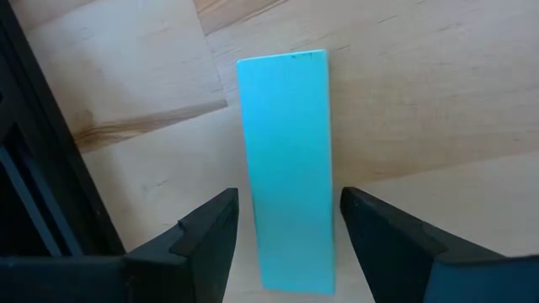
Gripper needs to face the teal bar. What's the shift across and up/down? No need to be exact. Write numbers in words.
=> one centimetre to the left and two centimetres up
